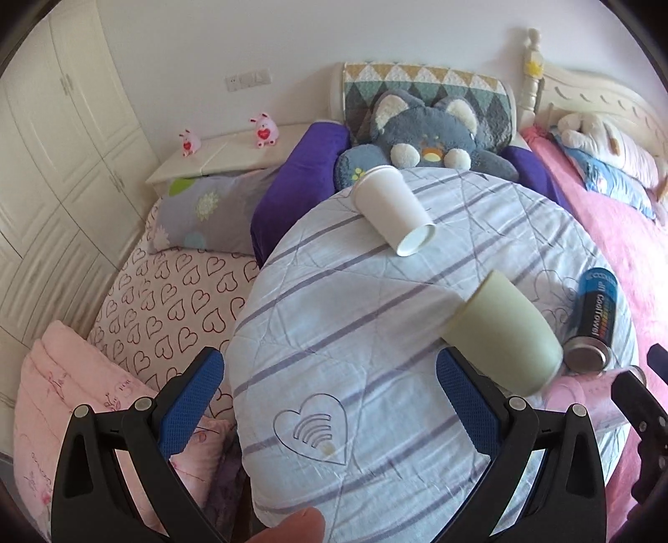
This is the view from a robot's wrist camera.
### What's the distance from my viewpoint to the striped round table at pixel x=334, y=334?
around 244 mm

### Guess how far the spot at x=396, y=190 is from the lens.
around 271 mm

### Camera-to-spot at x=416, y=106 range?
around 701 mm

### Tell me the distance from the viewpoint to the spot at x=508, y=252.
around 270 mm

### depth check: the spot at x=352, y=304 vs the spot at x=285, y=131, which is farther
the spot at x=285, y=131

### Tell me the distance from the viewpoint to the spot at x=121, y=219.
around 1290 mm

